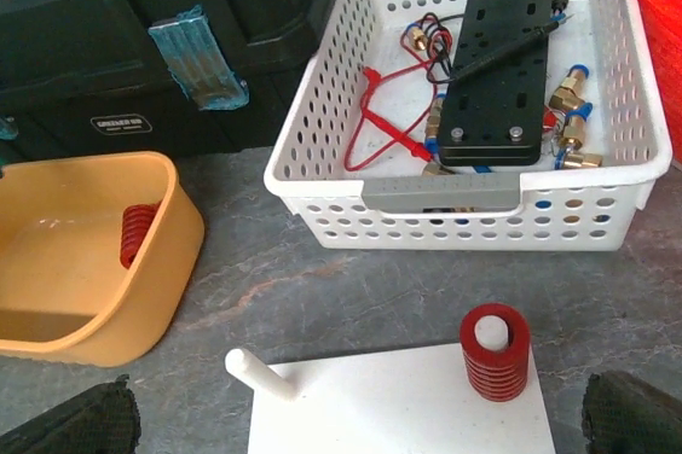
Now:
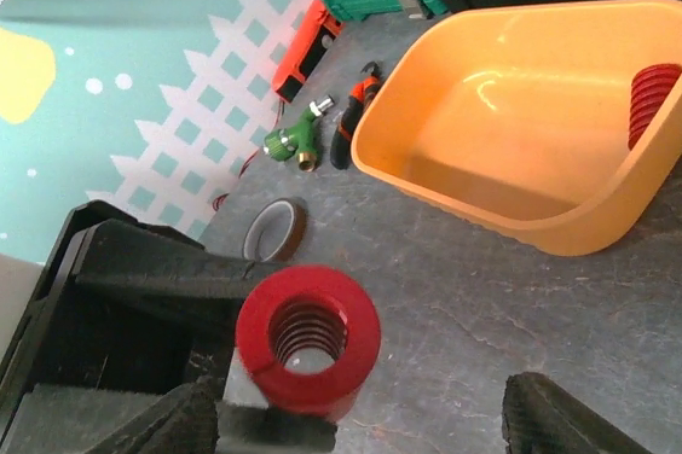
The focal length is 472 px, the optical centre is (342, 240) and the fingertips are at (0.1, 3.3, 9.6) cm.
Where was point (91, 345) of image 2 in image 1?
out of view
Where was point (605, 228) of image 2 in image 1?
[139, 331]
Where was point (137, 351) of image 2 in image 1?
out of view
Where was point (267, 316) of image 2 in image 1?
out of view
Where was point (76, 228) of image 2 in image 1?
out of view
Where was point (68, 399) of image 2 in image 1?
out of view
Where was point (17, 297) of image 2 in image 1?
out of view
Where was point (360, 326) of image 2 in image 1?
out of view
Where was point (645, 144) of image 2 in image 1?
[138, 262]
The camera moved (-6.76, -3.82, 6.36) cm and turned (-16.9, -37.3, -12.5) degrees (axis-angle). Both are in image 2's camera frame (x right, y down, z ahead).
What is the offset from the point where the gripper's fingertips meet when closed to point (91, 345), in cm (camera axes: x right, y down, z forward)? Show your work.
In image 1: out of view, so can't triangulate
Estimated depth ~ 13.3 cm
Right of the camera = (x - centre x) * depth / focal length = (91 - 342) * 13.3 / 472 = -7.1 cm
Down from the camera = (y - centre y) * depth / focal length = (345 - 240) * 13.3 / 472 = 3.0 cm
From the fingertips = (right, down, depth) - fingertips = (-7.1, 3.0, 13.3) - (0.1, 3.3, 9.6) = (-7.2, -0.3, 3.7) cm
Between the fingers? no
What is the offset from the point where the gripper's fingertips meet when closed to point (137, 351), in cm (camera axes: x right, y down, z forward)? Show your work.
In image 1: out of view, so can't triangulate
Estimated depth ~ 14.3 cm
Right of the camera = (x - centre x) * depth / focal length = (137 - 342) * 14.3 / 472 = -6.2 cm
Down from the camera = (y - centre y) * depth / focal length = (351 - 240) * 14.3 / 472 = 3.4 cm
From the fingertips = (right, down, depth) - fingertips = (-6.2, 3.4, 14.3) - (0.1, 3.3, 9.6) = (-6.3, 0.1, 4.7) cm
Between the fingers? no
